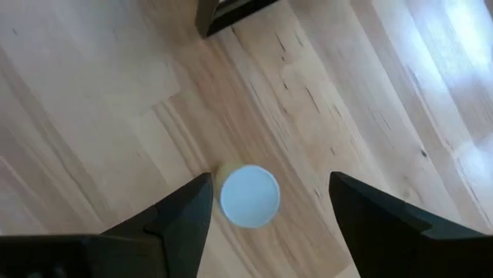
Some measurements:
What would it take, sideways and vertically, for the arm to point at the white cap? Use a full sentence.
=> In the plane normal to the approach direction, the tool must move to align with the white cap by 11 mm left and 2 mm down.
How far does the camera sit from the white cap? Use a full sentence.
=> The camera sees the white cap at a depth of 103 mm.
